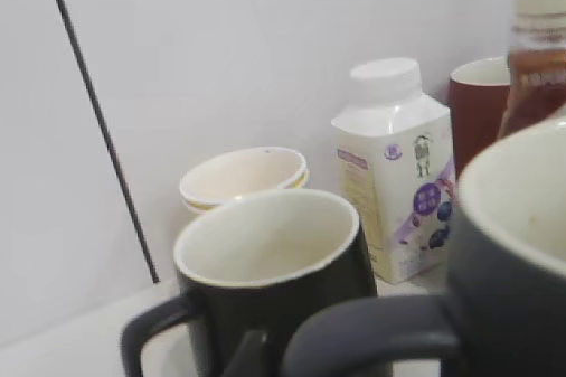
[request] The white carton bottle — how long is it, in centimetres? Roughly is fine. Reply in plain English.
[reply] It comes to about 13 centimetres.
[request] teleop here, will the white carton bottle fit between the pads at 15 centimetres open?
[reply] yes
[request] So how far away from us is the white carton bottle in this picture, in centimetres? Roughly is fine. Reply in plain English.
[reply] The camera is 30 centimetres from the white carton bottle.
